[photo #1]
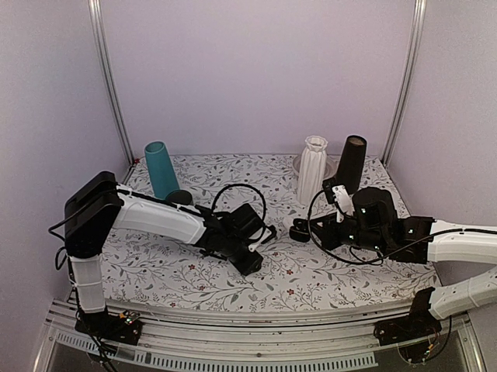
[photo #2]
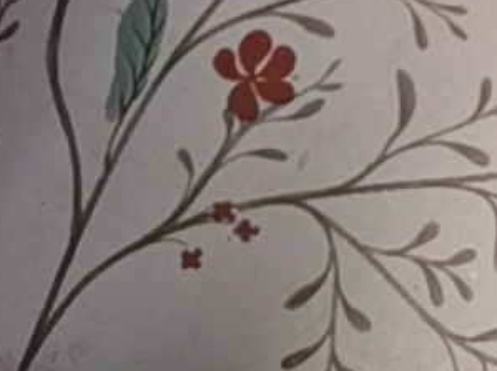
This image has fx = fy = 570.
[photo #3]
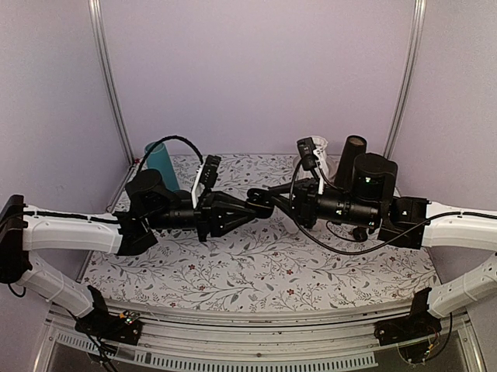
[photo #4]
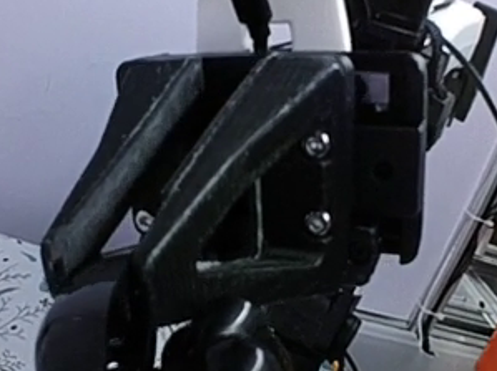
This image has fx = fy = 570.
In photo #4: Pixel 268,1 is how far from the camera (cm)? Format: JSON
{"result_cm": 16.3}

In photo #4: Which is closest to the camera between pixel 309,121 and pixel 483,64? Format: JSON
{"result": "pixel 309,121"}

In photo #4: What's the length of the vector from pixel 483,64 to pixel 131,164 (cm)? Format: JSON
{"result_cm": 44.2}

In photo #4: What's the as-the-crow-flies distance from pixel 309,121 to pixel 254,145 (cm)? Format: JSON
{"result_cm": 1.9}

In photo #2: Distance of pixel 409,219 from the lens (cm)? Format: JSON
{"result_cm": 10.0}

